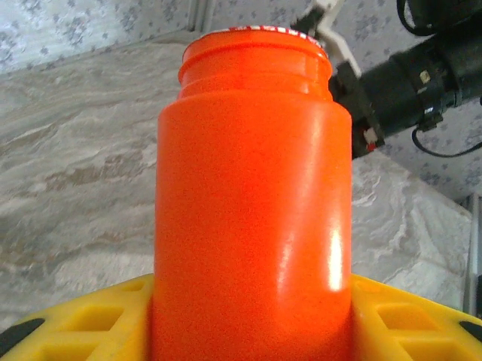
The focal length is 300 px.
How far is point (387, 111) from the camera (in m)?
0.216
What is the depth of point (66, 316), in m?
0.062
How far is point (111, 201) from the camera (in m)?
0.354
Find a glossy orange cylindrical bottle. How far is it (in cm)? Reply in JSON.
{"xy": [253, 195], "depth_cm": 6.0}
